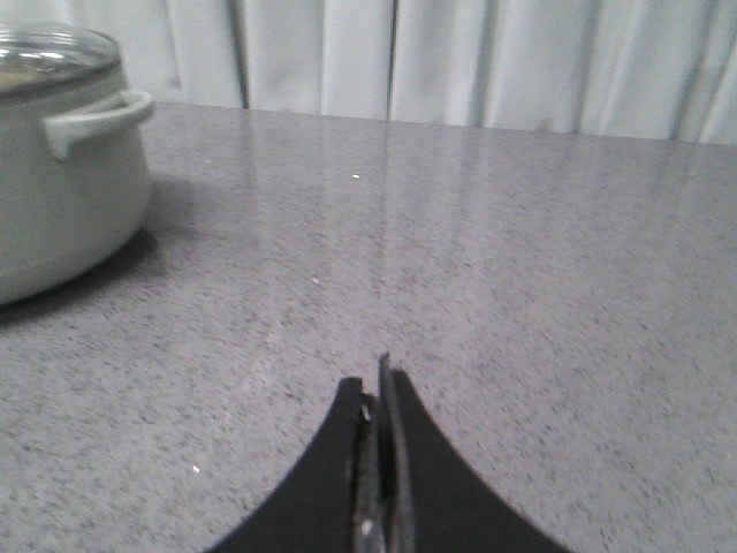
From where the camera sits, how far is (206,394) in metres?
0.31

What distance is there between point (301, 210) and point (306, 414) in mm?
250

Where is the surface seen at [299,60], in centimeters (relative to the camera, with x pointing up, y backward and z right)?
(26.3, -73.9, -8.4)

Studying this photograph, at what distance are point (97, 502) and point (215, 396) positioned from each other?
75 mm

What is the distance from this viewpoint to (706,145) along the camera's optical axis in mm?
694

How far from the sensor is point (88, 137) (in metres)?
0.33

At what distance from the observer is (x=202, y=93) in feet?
2.54

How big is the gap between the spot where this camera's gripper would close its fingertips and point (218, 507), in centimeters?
16.6

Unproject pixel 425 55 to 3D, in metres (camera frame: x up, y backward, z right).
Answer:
(0.257, -0.706, 0.075)

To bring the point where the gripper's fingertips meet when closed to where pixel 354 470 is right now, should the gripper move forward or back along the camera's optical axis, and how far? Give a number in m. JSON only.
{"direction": "back", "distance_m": 0.037}

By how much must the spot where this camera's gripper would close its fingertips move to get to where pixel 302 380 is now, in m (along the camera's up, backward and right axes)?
(-0.034, -0.202, -0.038)

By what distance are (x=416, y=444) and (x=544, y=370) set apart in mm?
267

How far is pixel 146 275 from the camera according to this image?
16.09 inches

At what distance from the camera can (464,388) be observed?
0.32m

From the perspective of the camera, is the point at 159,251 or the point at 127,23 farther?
the point at 127,23

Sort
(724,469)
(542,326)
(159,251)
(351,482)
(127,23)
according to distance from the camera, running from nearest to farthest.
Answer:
(351,482)
(724,469)
(542,326)
(159,251)
(127,23)

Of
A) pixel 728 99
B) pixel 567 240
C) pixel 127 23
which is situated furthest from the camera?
pixel 127 23

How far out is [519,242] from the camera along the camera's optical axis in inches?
18.41

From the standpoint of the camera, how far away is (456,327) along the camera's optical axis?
0.36 meters

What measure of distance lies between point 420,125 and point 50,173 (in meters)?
0.49

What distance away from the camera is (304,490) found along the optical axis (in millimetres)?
74

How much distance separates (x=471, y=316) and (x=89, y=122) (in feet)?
0.85

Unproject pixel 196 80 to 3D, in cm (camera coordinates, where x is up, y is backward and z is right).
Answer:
(24.6, -76.6, -22.6)

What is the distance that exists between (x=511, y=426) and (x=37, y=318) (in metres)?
0.29

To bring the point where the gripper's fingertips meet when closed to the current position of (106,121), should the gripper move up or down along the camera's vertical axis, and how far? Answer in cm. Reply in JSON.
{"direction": "up", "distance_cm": 11.3}

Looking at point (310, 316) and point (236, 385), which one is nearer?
point (236, 385)
